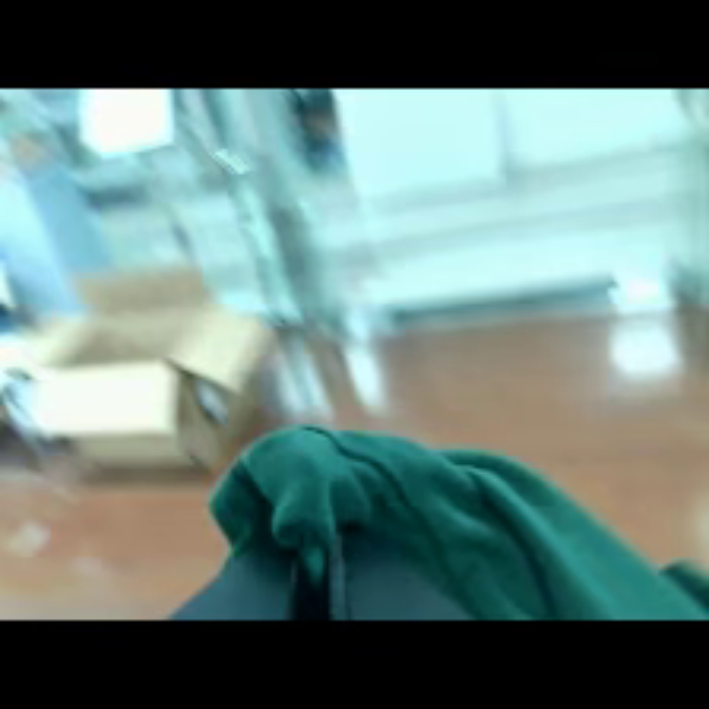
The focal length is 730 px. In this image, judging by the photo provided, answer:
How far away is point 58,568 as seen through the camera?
82.36 inches

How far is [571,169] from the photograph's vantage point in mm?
2053

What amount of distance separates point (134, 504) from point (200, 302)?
0.70 metres

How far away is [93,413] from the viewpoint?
2.33 m

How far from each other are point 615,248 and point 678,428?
66.1 centimetres

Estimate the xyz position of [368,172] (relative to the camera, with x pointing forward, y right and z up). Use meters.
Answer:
(2.219, 0.187, 0.680)

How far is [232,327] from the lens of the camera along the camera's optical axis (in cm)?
242.2

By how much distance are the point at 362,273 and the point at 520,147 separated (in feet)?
2.15

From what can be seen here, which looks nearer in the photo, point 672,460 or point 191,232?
point 672,460

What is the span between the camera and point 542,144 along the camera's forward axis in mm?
2028

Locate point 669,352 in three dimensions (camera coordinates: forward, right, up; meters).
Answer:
(2.011, 1.000, 0.115)

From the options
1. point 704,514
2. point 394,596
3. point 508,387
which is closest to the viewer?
point 394,596

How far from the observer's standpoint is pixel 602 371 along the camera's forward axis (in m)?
2.01

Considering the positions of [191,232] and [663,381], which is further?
[191,232]

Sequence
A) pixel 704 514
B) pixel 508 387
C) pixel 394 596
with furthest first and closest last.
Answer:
1. pixel 508 387
2. pixel 704 514
3. pixel 394 596

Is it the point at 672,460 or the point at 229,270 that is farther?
the point at 229,270

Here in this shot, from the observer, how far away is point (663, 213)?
2067 millimetres

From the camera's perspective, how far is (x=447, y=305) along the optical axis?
2.44 meters

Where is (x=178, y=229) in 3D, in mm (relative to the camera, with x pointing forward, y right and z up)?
(2498, -443, 569)

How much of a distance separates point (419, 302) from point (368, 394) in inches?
17.11

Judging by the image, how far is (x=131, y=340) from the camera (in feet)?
7.98

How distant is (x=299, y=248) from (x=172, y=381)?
66.0cm

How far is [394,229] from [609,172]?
64.3cm
